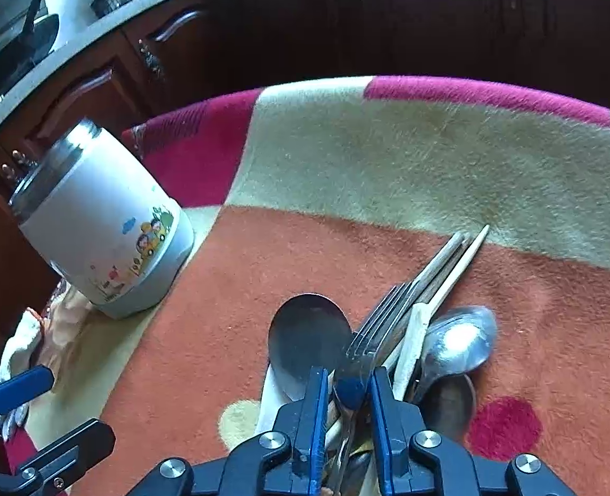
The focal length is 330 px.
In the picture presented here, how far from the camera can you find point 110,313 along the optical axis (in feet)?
0.714

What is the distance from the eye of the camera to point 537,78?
571 millimetres

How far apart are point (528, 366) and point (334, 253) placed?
12.0cm

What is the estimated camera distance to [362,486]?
0.096 meters

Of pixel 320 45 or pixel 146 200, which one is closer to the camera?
pixel 146 200

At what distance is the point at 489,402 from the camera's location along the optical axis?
0.108m

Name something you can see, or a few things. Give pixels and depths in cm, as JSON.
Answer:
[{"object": "fork", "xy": [381, 321], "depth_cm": 12.3}]

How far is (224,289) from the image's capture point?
202 millimetres

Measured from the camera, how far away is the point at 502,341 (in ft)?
0.401

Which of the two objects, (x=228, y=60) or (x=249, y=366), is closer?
(x=249, y=366)

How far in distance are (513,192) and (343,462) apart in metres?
0.155

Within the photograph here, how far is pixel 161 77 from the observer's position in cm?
74.8

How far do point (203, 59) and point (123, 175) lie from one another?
86.1cm

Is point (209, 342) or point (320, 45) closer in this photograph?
point (209, 342)

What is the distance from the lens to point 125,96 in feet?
2.238

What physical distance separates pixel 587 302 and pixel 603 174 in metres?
0.073

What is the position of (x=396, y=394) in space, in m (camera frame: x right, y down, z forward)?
(0.033, 0.052, 0.105)

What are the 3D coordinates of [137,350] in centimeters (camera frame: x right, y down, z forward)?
(-11.9, 6.6, 19.9)
